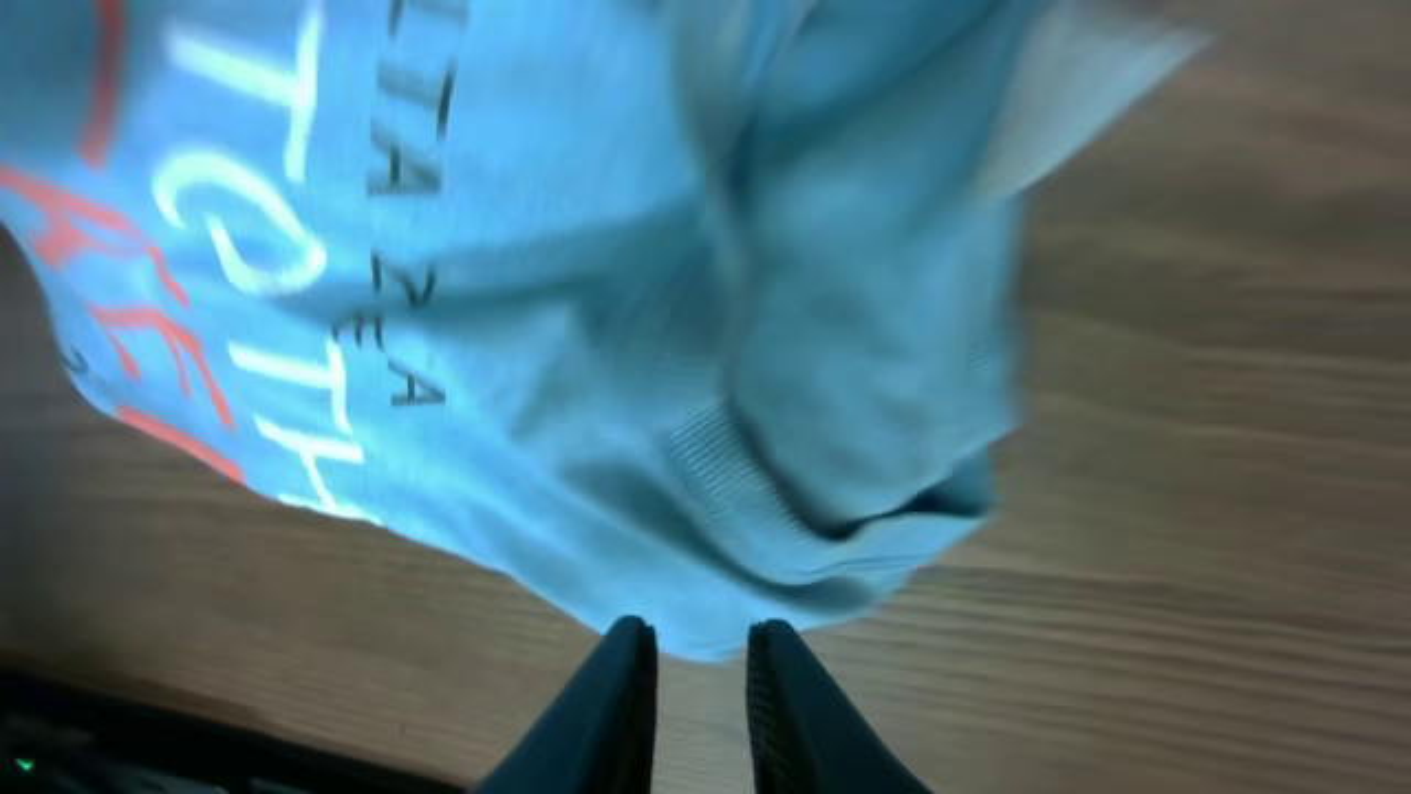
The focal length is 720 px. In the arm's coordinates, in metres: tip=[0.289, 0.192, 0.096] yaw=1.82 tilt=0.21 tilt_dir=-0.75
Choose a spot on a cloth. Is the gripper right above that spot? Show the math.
Cloth: pixel (717, 294)
Going straight down, the gripper lands at: (768, 344)
Error right in the picture: about -0.013 m
Error up in the picture: about 0.011 m
Picture right, in the arm's axes = (cos(yaw), sin(yaw)) = (cos(1.82), sin(1.82)) = (-0.247, 0.969)
Picture up, in the arm's axes = (-sin(yaw), cos(yaw)) = (-0.969, -0.247)
Move = error right * picture right + error up * picture up = -0.013 * (-0.247, 0.969) + 0.011 * (-0.969, -0.247) = (-0.007, -0.015) m
New position = tip + move = (0.289, 0.192) + (-0.007, -0.015) = (0.282, 0.177) m
Length of the move = sqrt((-0.007)^2 + (-0.015)^2) = 0.017 m
Lined up (within 0.02 m)? 0.017 < 0.02, so yes
